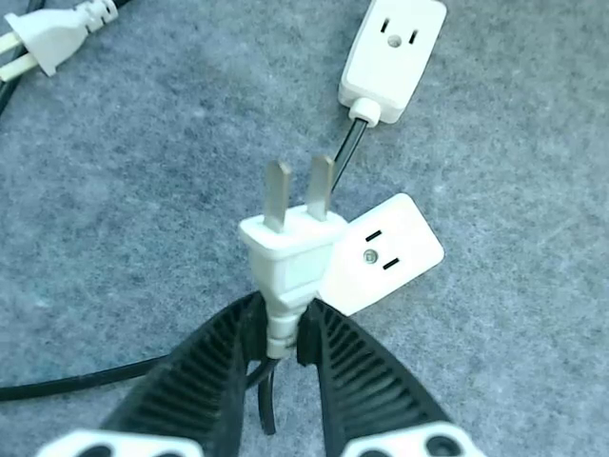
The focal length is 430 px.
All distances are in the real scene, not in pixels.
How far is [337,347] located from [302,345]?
0.020m

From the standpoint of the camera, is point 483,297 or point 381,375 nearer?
point 381,375

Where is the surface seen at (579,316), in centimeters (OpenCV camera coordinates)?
(10.6, 3.5, 17.4)

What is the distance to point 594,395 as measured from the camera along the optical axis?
17.0cm

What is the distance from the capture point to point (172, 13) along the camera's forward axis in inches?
7.05

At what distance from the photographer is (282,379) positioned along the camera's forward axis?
16.3 centimetres

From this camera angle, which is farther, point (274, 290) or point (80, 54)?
point (80, 54)

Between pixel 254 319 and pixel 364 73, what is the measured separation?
103mm

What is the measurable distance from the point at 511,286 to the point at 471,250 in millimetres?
21

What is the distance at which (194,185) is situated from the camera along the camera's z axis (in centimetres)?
17.0

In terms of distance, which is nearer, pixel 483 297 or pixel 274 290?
pixel 274 290

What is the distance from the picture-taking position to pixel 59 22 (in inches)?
6.45

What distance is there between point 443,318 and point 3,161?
0.599ft

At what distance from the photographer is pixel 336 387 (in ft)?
0.294

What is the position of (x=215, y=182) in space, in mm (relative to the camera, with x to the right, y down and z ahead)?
(-40, -19, 171)

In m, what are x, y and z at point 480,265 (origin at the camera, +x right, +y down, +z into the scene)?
(0.067, 0.015, 0.174)

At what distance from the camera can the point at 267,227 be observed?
0.336ft

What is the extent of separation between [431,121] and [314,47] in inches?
2.30

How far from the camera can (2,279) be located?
161mm

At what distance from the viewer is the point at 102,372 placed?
155 mm

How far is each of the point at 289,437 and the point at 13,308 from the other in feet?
0.371
